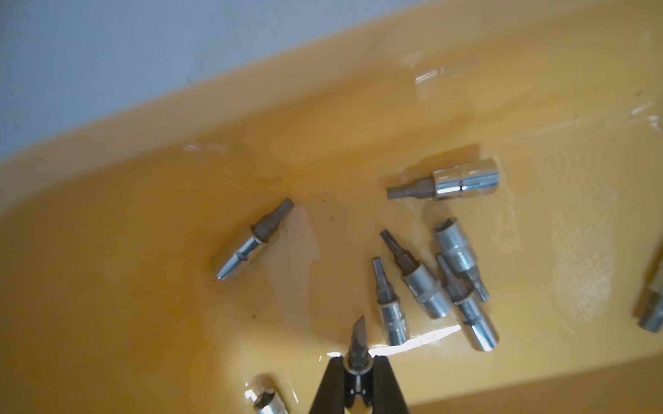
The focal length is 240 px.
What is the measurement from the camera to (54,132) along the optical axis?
104mm

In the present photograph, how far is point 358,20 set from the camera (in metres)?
0.092

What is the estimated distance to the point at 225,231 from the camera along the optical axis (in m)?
0.101

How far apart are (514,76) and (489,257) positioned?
6.4cm

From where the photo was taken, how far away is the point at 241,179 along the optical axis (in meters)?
0.098

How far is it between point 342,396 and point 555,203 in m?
0.104

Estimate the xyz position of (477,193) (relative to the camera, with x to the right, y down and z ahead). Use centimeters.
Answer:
(5.5, -0.4, 9.0)

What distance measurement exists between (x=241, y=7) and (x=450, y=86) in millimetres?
83

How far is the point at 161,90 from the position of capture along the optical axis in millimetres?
101

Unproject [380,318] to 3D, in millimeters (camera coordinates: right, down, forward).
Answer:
(21, 45, 104)

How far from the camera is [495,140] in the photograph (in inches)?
3.61

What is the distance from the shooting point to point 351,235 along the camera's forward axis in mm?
100

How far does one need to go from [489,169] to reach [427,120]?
0.028m

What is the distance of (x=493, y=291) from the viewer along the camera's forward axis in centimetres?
10.1

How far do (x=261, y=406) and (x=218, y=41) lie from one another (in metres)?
0.143

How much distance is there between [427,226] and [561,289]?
63 millimetres

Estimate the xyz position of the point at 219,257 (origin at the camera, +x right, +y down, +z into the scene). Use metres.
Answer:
(-0.044, 0.019, 0.097)

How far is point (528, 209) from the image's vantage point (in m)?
0.096
